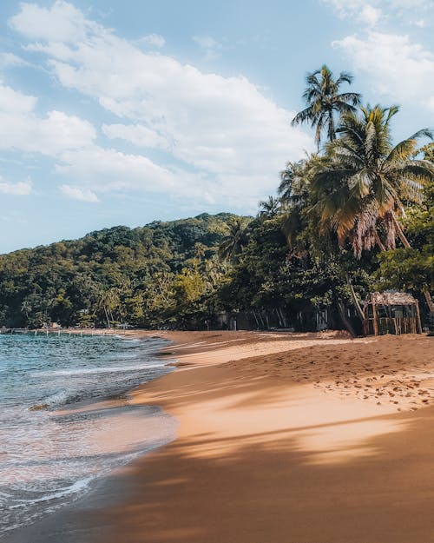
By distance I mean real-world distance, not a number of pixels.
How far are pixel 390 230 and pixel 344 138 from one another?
16.8ft

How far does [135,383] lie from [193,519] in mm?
9320

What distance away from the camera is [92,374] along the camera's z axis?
15.8 meters

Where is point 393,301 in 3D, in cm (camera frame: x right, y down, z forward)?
(938, 157, 2339)

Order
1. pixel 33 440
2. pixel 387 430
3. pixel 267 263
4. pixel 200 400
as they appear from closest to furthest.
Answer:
pixel 387 430
pixel 33 440
pixel 200 400
pixel 267 263

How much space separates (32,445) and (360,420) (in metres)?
4.46

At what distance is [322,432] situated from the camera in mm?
5105

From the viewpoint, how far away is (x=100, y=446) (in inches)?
229

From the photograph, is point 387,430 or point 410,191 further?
point 410,191

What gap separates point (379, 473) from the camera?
368cm

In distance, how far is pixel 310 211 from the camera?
2500 centimetres

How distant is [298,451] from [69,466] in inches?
102

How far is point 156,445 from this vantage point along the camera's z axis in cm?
554

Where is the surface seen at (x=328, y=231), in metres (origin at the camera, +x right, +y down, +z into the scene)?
(6.15, -2.20, 24.27)

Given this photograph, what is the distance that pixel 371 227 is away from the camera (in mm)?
22234

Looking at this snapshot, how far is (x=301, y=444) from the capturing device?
4762 mm

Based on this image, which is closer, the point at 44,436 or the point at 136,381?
the point at 44,436

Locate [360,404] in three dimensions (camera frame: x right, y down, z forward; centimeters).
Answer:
(202, 187, 621)

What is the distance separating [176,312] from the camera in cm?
6631

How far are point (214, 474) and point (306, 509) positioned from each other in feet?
4.07

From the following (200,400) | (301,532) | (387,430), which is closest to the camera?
(301,532)

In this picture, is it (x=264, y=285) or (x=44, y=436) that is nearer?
(x=44, y=436)

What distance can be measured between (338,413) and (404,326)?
56.9 feet
